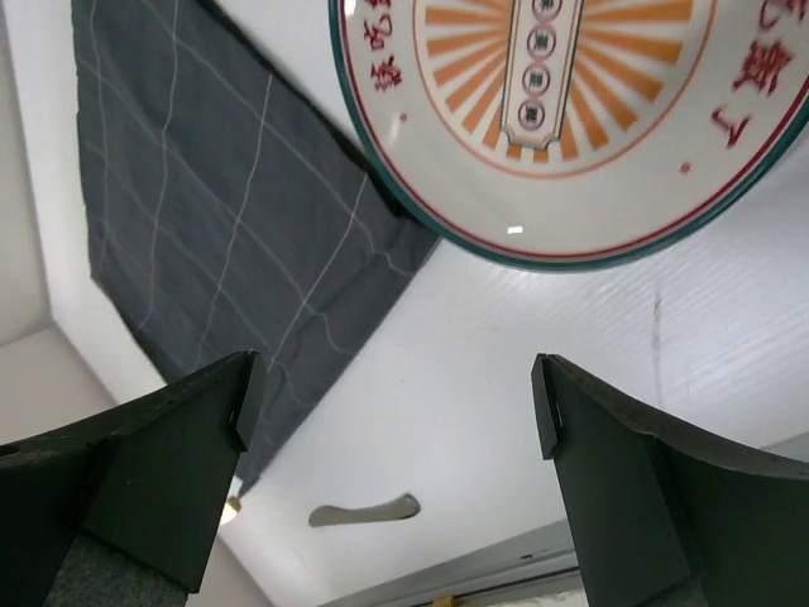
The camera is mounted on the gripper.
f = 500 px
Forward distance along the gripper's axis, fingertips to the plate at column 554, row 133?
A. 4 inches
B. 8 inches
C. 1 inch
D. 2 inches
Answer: A
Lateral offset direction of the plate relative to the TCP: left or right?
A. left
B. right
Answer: B
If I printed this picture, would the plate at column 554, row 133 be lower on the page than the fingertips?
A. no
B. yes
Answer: A
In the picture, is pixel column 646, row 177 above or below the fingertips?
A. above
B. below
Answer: A
